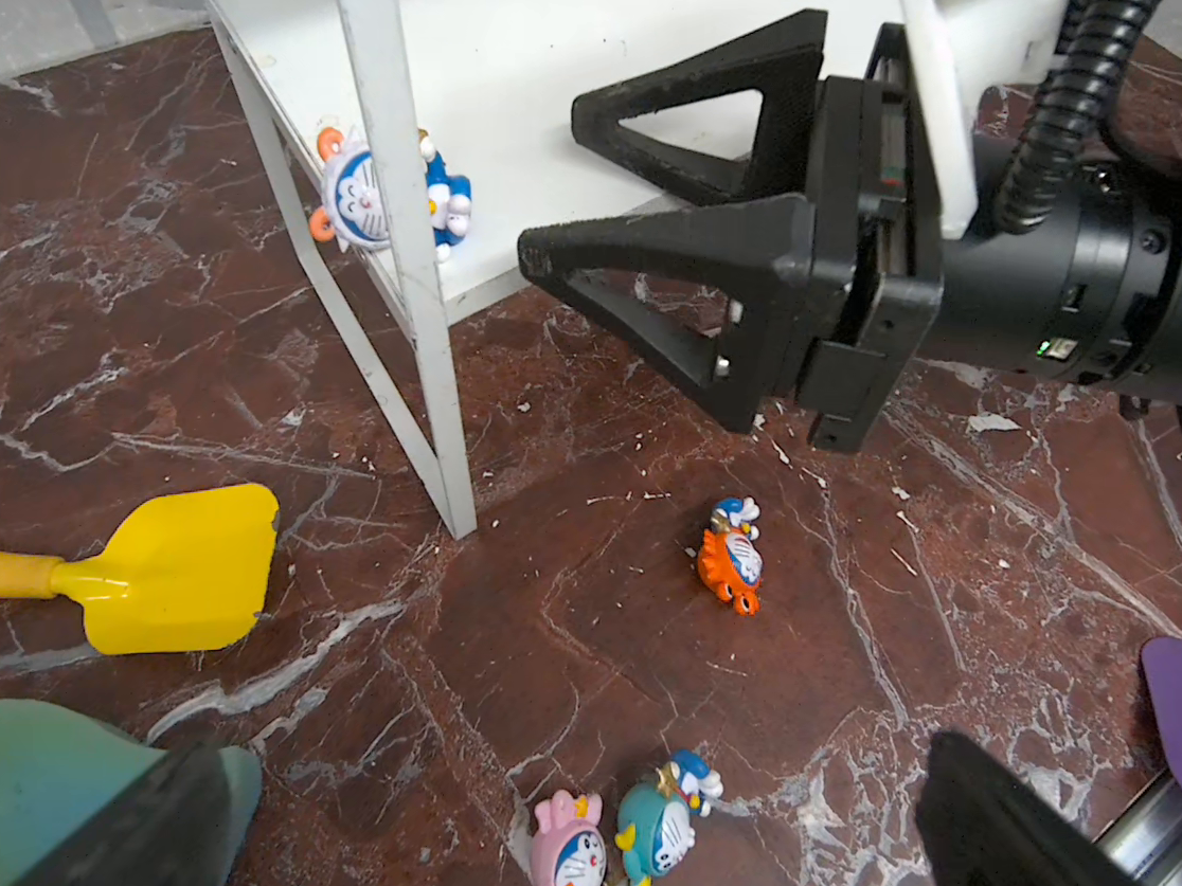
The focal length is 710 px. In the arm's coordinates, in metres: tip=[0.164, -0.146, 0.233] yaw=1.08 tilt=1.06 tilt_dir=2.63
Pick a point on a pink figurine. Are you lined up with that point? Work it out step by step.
Pink figurine: at (568, 873)
Where the gripper would land, going straight down: (542, 854)
Offset right in the image: about 0.010 m
Offset up in the image: about -0.006 m
Image right, in the arm's axes = (cos(yaw), sin(yaw)) = (cos(1.08), sin(1.08)) = (0.471, 0.882)
Image up, in the arm's axes = (-sin(yaw), cos(yaw)) = (-0.882, 0.471)
Move = offset right * image right + offset up * image up = 0.010 * (0.471, 0.882) + (-0.006) * (-0.882, 0.471) = (0.010, 0.006) m
Target = tip + move = (0.164, -0.146) + (0.010, 0.006) = (0.174, -0.140) m
Distance to move = sqrt(0.010^2 + 0.006^2) = 0.012 m
Lined up (within 0.02 m)? 0.012 < 0.02, so yes
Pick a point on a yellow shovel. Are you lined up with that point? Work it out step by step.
Yellow shovel: at (56, 577)
Where the gripper would land, going straight down: (542, 854)
Offset right in the image: about -0.221 m
Offset up in the image: about 0.101 m
Image right, in the arm's axes = (cos(yaw), sin(yaw)) = (cos(1.08), sin(1.08)) = (0.471, 0.882)
Image up, in the arm's axes = (-sin(yaw), cos(yaw)) = (-0.882, 0.471)
Move = offset right * image right + offset up * image up = -0.221 * (0.471, 0.882) + 0.101 * (-0.882, 0.471) = (-0.193, -0.147) m
Target = tip + move = (0.164, -0.146) + (-0.193, -0.147) = (-0.029, -0.293) m
Distance to move = sqrt((-0.193)^2 + (-0.147)^2) = 0.243 m
Lined up (within 0.02 m)? 0.243 >= 0.02, so no
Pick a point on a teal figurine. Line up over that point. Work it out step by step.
Teal figurine: at (655, 823)
Where the gripper would land, going straight down: (542, 854)
Offset right in the image: about 0.043 m
Offset up in the image: about 0.009 m
Image right, in the arm's axes = (cos(yaw), sin(yaw)) = (cos(1.08), sin(1.08)) = (0.471, 0.882)
Image up, in the arm's axes = (-sin(yaw), cos(yaw)) = (-0.882, 0.471)
Move = offset right * image right + offset up * image up = 0.043 * (0.471, 0.882) + 0.009 * (-0.882, 0.471) = (0.012, 0.042) m
Target = tip + move = (0.164, -0.146) + (0.012, 0.042) = (0.176, -0.104) m
Distance to move = sqrt(0.012^2 + 0.042^2) = 0.044 m
Lined up before moving (within 0.02 m)? 0.044 >= 0.02, so no
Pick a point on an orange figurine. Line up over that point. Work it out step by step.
Orange figurine: at (732, 558)
Where the gripper would land, going straight down: (542, 854)
Offset right in the image: about 0.084 m
Offset up in the image: about 0.105 m
Image right, in the arm's axes = (cos(yaw), sin(yaw)) = (cos(1.08), sin(1.08)) = (0.471, 0.882)
Image up, in the arm's axes = (-sin(yaw), cos(yaw)) = (-0.882, 0.471)
Move = offset right * image right + offset up * image up = 0.084 * (0.471, 0.882) + 0.105 * (-0.882, 0.471) = (-0.053, 0.124) m
Target = tip + move = (0.164, -0.146) + (-0.053, 0.124) = (0.111, -0.022) m
Distance to move = sqrt((-0.053)^2 + 0.124^2) = 0.135 m
Lined up before moving (within 0.02 m)? 0.135 >= 0.02, so no
